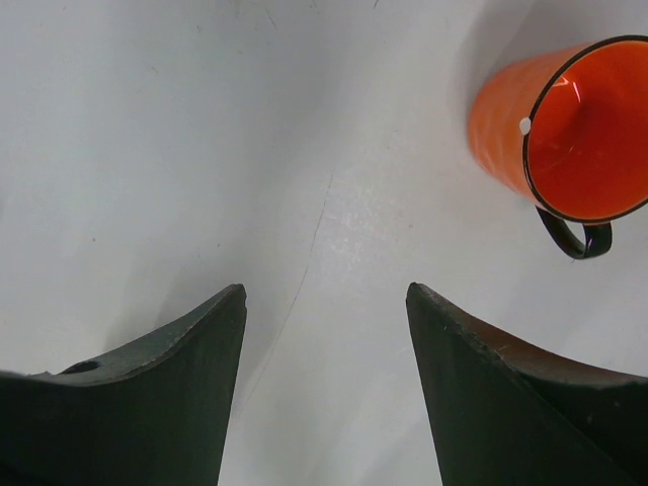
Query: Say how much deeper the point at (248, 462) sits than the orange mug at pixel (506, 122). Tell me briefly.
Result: 169 millimetres.
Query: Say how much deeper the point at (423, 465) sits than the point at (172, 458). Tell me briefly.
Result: 309 millimetres.
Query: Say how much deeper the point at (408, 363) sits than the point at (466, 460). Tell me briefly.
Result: 256 millimetres.
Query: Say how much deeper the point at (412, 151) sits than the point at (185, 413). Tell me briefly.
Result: 187 millimetres.
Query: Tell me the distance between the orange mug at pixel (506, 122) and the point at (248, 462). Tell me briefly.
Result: Roughly 365 millimetres in a straight line.
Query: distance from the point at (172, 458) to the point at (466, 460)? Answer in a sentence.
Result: They're about 63 millimetres apart.
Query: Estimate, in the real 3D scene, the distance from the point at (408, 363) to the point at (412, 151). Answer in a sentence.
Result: I'd say 182 millimetres.
